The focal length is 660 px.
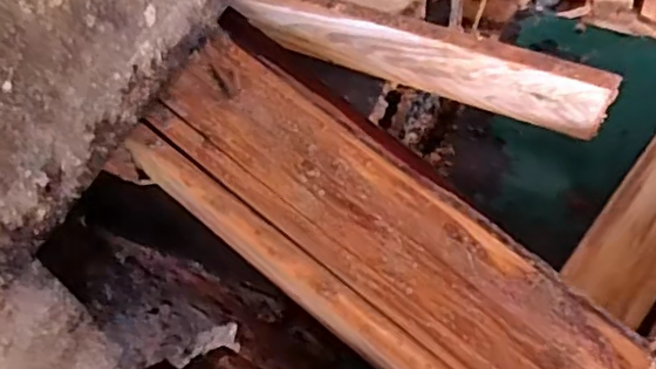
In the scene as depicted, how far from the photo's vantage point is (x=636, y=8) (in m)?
1.40

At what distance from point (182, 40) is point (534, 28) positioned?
40.3cm

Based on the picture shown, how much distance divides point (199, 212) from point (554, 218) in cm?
32.2

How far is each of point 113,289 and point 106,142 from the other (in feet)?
0.51

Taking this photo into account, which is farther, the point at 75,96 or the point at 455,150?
the point at 455,150

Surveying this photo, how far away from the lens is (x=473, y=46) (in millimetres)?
599

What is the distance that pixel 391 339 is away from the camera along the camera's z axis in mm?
459

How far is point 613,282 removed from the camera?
543 millimetres

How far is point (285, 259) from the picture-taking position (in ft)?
1.65

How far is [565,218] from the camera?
0.61 meters

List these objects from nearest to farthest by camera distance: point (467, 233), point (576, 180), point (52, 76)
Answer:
point (52, 76) → point (467, 233) → point (576, 180)

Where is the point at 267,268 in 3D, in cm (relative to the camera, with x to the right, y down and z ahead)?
(-4.9, 6.9, 53.3)

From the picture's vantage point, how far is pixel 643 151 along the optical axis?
2.065ft

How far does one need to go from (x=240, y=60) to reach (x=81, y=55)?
6.87 inches

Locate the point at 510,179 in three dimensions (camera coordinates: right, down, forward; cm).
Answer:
(17.6, -0.4, 64.1)

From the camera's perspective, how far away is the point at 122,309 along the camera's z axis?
62.4 centimetres

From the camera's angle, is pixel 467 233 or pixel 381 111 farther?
pixel 381 111

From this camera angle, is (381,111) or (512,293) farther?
(381,111)

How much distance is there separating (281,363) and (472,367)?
0.707 feet

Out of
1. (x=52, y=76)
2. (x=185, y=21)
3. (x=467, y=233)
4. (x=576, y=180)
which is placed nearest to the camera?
(x=52, y=76)

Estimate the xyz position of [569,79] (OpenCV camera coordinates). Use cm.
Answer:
(20.9, -9.0, 57.6)

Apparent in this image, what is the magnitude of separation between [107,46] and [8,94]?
0.09 metres

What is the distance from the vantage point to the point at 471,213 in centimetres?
50.9
